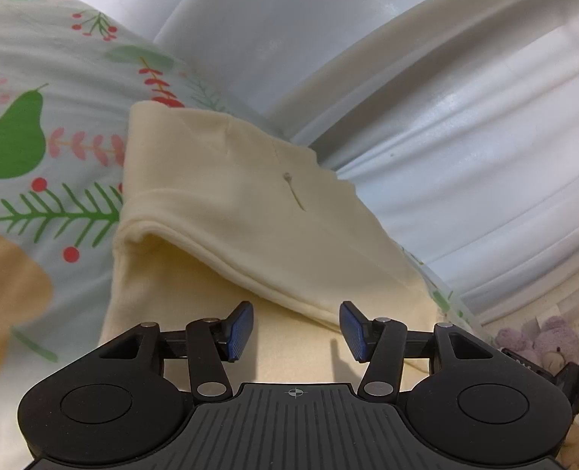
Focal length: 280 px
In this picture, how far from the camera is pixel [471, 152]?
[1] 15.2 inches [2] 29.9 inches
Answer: 1
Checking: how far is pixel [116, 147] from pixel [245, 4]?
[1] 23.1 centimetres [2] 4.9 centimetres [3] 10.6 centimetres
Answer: 1
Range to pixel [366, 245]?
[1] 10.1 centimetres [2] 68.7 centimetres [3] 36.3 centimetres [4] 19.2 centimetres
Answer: 3
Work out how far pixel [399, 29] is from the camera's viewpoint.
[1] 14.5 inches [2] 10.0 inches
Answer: 2
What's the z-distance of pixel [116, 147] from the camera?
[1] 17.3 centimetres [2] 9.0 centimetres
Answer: 1
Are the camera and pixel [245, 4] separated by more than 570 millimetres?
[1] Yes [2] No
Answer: 2
